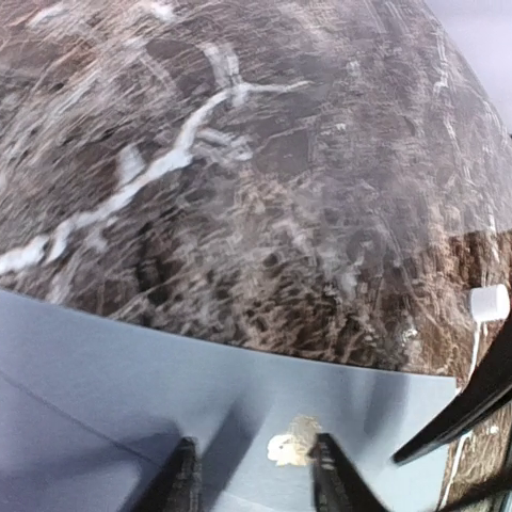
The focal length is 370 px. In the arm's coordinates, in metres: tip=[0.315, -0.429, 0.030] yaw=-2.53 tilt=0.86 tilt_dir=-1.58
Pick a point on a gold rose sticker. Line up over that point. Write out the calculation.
Gold rose sticker: pixel (286, 448)
Going straight down, the gripper lands at: (235, 443)
Gap right in the image ~ 0.020 m
Gap up in the image ~ -0.005 m
Image right, in the arm's axes = (cos(yaw), sin(yaw)) = (cos(-2.53), sin(-2.53)) = (-0.819, -0.574)
Image up, in the arm's axes = (-sin(yaw), cos(yaw)) = (0.574, -0.819)
Move = gap right * image right + gap up * image up = 0.020 * (-0.819, -0.574) + (-0.005) * (0.574, -0.819) = (-0.019, -0.007) m
Target = tip + move = (0.315, -0.429) + (-0.019, -0.007) = (0.296, -0.436) m
Distance to move = sqrt((-0.019)**2 + (-0.007)**2) = 0.02025 m
Lined up before the move (within 0.02 m)? 0.02025 >= 0.02, so no
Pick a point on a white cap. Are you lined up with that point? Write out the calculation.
White cap: pixel (490, 303)
Going straight down, the gripper lands at: (235, 443)
Gap right in the image ~ 0.186 m
Gap up in the image ~ 0.048 m
Image right, in the arm's axes = (cos(yaw), sin(yaw)) = (cos(-2.53), sin(-2.53)) = (-0.819, -0.574)
Image up, in the arm's axes = (-sin(yaw), cos(yaw)) = (0.574, -0.819)
Move = gap right * image right + gap up * image up = 0.186 * (-0.819, -0.574) + 0.048 * (0.574, -0.819) = (-0.125, -0.146) m
Target = tip + move = (0.315, -0.429) + (-0.125, -0.146) = (0.190, -0.575) m
Distance to move = sqrt((-0.125)**2 + (-0.146)**2) = 0.192 m
Lined up (within 0.02 m)? 0.192 >= 0.02, so no
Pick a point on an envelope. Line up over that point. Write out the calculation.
Envelope: pixel (84, 400)
Going straight down, the gripper lands at: (235, 443)
Gap right in the image ~ -0.044 m
Gap up in the image ~ 0.015 m
Image right, in the arm's axes = (cos(yaw), sin(yaw)) = (cos(-2.53), sin(-2.53)) = (-0.819, -0.574)
Image up, in the arm's axes = (-sin(yaw), cos(yaw)) = (0.574, -0.819)
Move = gap right * image right + gap up * image up = -0.044 * (-0.819, -0.574) + 0.015 * (0.574, -0.819) = (0.045, 0.013) m
Target = tip + move = (0.315, -0.429) + (0.045, 0.013) = (0.360, -0.416) m
Distance to move = sqrt(0.045**2 + 0.013**2) = 0.047 m
Lined up before the move (within 0.02 m)? 0.047 >= 0.02, so no
